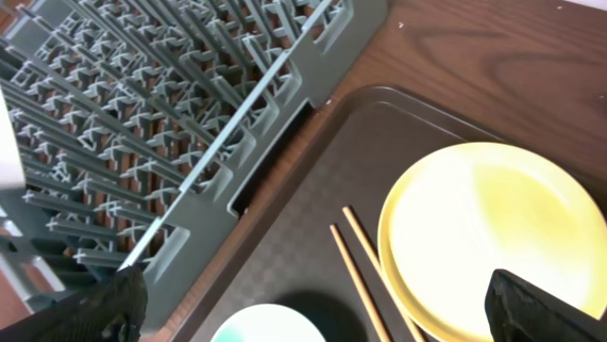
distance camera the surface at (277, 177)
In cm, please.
39.6 cm
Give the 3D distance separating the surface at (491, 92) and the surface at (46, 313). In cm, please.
40.0 cm
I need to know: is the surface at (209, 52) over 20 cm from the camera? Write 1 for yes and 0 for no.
1
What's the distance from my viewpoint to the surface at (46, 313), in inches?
2.7 in
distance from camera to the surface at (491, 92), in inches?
14.2 in
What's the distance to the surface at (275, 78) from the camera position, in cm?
34.0 cm
